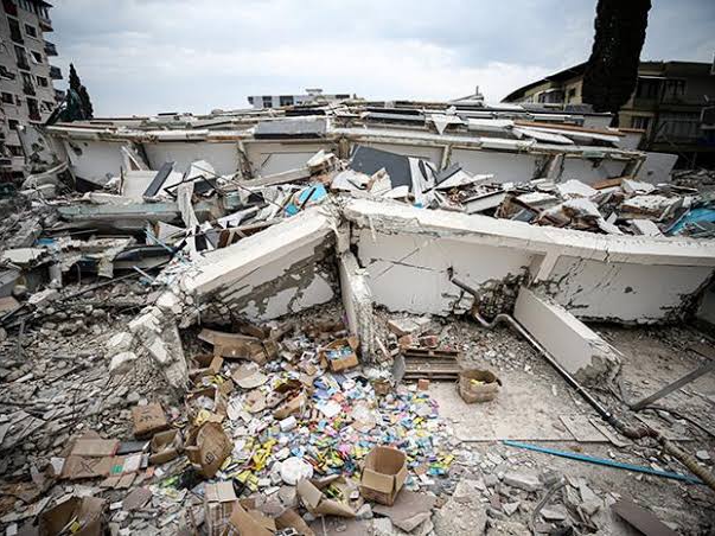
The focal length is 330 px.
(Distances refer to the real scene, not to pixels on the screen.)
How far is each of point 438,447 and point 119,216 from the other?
19.7 feet

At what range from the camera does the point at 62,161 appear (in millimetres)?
8726

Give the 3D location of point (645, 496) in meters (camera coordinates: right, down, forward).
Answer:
(1.75, 1.38, 1.99)

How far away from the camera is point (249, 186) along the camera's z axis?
17.5 ft

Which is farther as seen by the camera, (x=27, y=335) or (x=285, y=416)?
(x=27, y=335)

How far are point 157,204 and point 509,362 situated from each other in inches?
222

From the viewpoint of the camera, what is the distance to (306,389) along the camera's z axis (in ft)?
8.74

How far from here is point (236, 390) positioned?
108 inches

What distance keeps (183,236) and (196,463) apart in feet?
12.3

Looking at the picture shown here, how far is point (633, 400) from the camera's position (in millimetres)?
2756

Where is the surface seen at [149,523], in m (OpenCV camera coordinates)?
(-1.15, 1.41, 1.83)

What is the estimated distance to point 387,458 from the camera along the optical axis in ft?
6.57

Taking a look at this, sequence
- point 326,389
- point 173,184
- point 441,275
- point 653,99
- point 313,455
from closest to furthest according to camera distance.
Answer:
point 313,455, point 326,389, point 441,275, point 173,184, point 653,99

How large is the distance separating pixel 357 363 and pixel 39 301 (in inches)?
167

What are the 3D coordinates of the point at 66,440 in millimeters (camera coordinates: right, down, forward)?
(-2070, 1228, 2362)

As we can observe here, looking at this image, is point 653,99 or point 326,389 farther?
point 653,99

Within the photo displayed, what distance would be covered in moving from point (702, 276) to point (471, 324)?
2.41 meters

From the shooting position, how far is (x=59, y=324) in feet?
13.3

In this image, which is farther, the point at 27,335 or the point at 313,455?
the point at 27,335

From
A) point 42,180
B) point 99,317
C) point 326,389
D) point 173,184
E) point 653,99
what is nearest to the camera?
point 326,389

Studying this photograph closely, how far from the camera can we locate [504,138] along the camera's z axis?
6.48 meters

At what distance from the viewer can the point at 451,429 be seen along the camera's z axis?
2.42 m

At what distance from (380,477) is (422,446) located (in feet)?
1.76
